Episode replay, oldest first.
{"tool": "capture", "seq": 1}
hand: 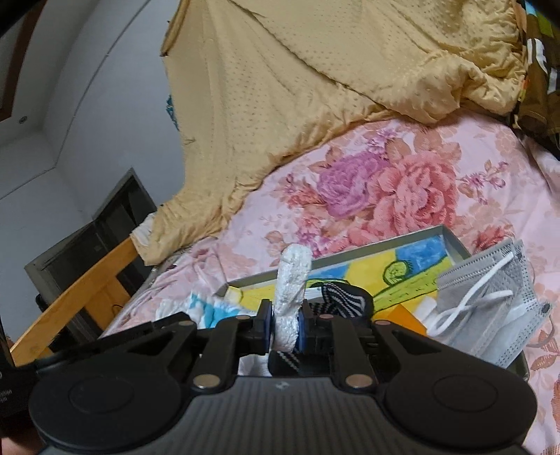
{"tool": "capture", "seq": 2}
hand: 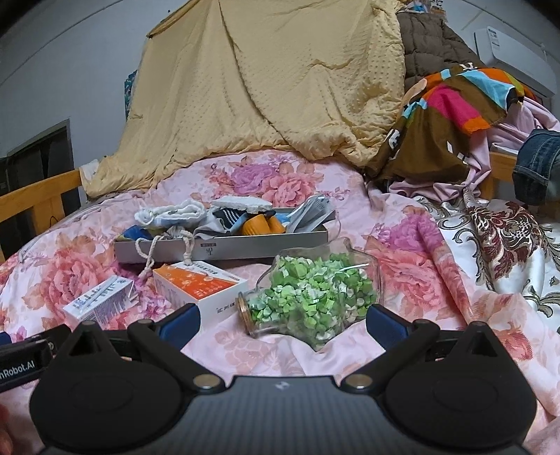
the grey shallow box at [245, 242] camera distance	383 millimeters.
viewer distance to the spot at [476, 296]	241 millimeters.
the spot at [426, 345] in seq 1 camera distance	69 millimeters.
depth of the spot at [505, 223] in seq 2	282 millimeters.
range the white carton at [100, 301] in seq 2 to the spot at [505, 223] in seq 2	587 millimeters.
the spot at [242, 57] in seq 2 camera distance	864 millimeters.
